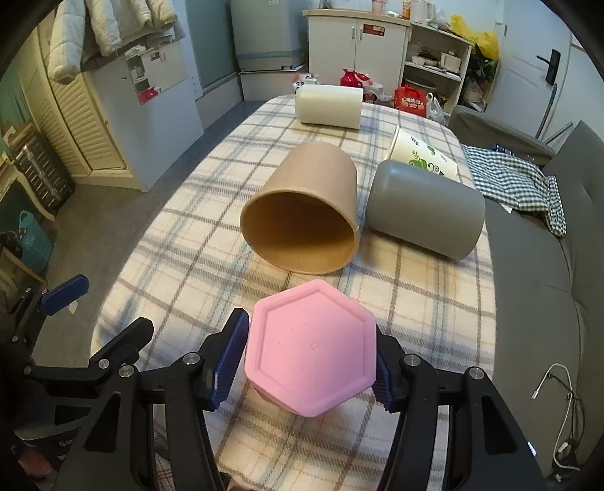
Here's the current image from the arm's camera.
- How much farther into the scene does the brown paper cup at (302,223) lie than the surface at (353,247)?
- Looks like 7 cm.
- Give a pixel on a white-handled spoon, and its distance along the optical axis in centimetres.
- I don't see the white-handled spoon anywhere in the frame.
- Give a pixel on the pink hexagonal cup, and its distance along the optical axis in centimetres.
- (311,347), 8 cm
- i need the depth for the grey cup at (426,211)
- That's 17 cm.
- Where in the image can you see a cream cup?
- (328,105)
